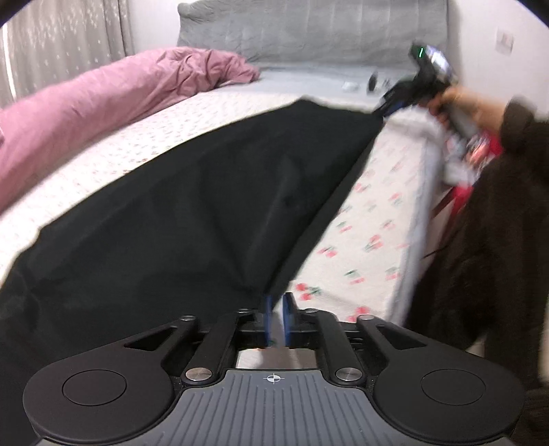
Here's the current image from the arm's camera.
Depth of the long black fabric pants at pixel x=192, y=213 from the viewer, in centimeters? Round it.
23 centimeters
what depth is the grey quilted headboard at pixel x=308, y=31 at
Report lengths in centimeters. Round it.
94 centimeters
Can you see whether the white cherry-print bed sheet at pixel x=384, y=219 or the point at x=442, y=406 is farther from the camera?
the white cherry-print bed sheet at pixel x=384, y=219
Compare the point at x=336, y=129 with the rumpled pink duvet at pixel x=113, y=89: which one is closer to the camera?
the point at x=336, y=129
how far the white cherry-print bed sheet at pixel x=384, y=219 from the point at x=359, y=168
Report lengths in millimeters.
104 millimeters
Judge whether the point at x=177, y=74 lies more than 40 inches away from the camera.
no
